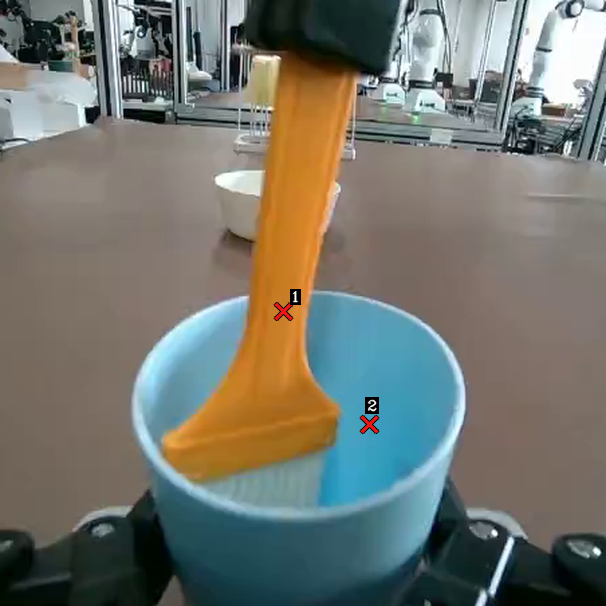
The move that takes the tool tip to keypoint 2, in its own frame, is 0.017 m to the right, 0.020 m up and 0.012 m back.
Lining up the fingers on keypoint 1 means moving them 0.001 m to the left and 0.056 m up.
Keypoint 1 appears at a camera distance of 0.098 m.
